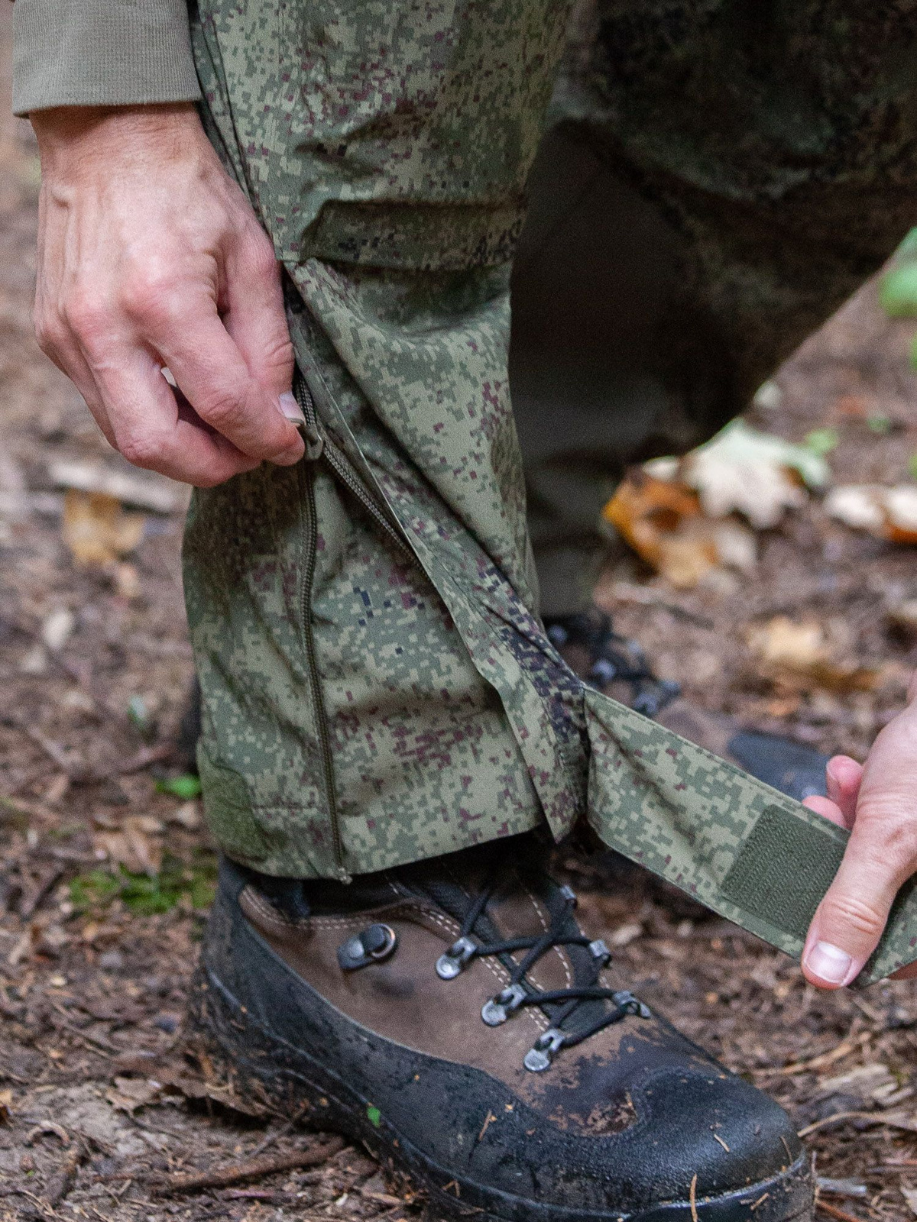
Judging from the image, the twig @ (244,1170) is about 8.6 centimetres long.
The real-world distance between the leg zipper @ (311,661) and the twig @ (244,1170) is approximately 18.2 centimetres.
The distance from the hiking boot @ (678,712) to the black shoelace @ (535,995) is 27.9 centimetres.
